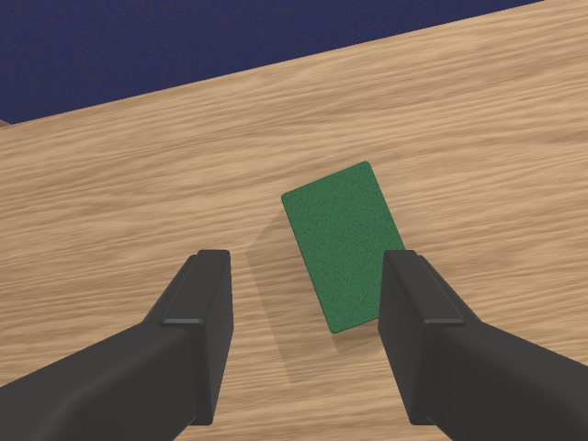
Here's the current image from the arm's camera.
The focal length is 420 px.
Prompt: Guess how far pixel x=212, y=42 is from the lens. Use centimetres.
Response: around 89.4 centimetres

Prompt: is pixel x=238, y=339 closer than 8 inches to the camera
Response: no

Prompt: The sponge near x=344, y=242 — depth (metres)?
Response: around 0.309 metres

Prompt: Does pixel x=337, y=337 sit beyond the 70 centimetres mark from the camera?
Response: no

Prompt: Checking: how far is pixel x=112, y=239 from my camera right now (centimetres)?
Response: around 37.5 centimetres

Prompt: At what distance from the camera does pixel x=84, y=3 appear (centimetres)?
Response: around 72.3 centimetres

